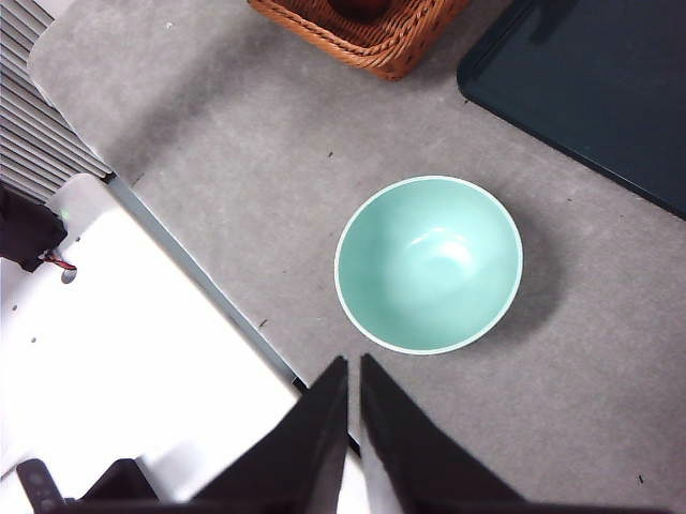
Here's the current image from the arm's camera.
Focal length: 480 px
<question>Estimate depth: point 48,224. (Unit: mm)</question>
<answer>around 489 mm</answer>
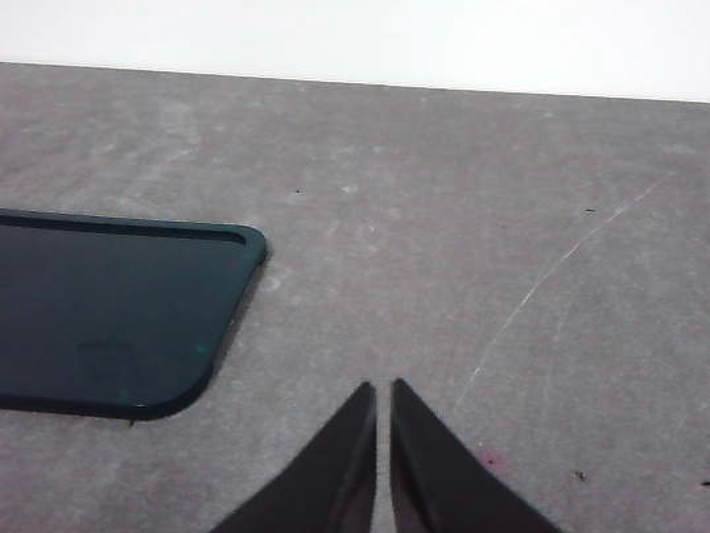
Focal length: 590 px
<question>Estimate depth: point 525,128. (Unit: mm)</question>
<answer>around 592 mm</answer>
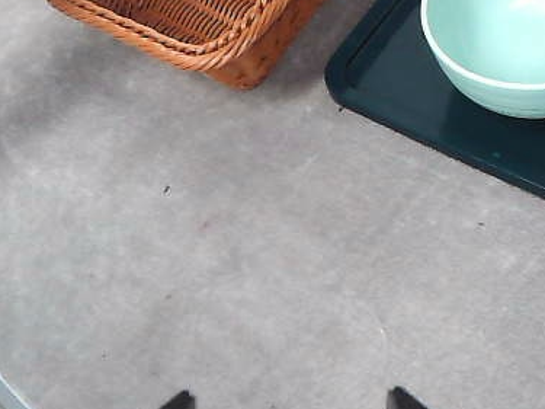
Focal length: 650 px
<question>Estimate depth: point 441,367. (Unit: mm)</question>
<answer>around 310 mm</answer>
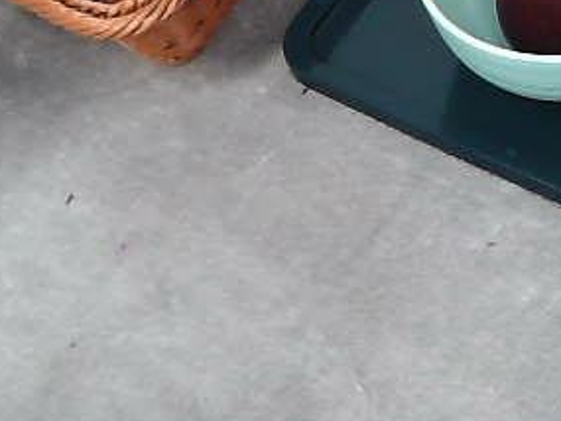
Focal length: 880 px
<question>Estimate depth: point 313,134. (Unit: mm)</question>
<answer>around 401 mm</answer>
